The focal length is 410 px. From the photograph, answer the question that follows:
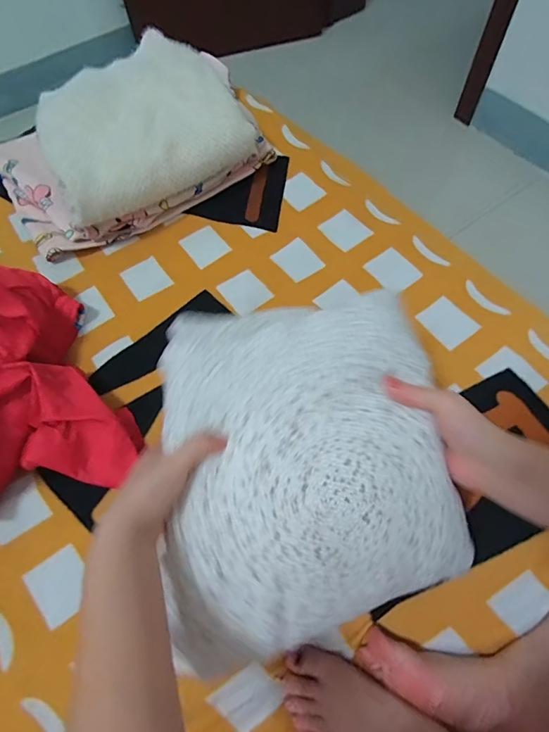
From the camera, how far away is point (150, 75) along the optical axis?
61.2 centimetres

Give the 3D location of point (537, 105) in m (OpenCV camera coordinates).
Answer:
(0.800, -0.791, 1.244)

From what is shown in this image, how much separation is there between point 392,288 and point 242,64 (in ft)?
5.14

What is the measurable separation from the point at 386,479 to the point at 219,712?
286 millimetres

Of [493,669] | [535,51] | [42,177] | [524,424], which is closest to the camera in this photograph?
[493,669]

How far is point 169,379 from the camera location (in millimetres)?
374

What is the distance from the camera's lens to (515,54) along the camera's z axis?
120.4cm

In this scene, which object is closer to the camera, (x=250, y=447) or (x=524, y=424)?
(x=250, y=447)

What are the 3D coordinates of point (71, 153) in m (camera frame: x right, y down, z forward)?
(-0.283, -0.296, 0.569)

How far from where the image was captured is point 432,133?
1.51 m

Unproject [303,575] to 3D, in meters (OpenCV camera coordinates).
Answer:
(0.023, 0.162, 0.317)

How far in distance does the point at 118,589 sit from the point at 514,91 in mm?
1645

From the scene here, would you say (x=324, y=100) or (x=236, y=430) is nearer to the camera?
(x=236, y=430)

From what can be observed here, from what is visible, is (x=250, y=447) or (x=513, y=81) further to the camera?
(x=513, y=81)

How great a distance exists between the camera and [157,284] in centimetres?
61.5

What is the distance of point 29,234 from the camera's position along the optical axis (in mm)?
637

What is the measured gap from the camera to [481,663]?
406 mm

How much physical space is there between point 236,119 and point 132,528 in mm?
577

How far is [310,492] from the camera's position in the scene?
1.075 feet

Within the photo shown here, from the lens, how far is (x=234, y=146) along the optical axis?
607mm

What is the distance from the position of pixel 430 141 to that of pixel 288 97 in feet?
1.95

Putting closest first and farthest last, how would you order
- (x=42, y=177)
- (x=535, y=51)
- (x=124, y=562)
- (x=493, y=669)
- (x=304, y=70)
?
1. (x=124, y=562)
2. (x=493, y=669)
3. (x=42, y=177)
4. (x=535, y=51)
5. (x=304, y=70)

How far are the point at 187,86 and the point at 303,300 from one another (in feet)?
1.15
